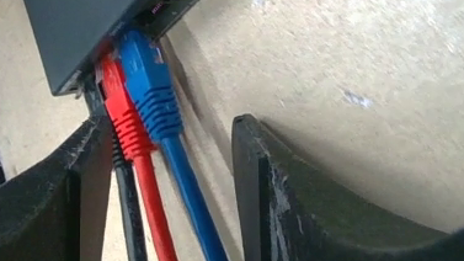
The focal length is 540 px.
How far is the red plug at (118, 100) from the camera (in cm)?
17.7
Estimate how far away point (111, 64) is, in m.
0.172
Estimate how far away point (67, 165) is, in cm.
10.2
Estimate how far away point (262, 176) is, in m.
0.103
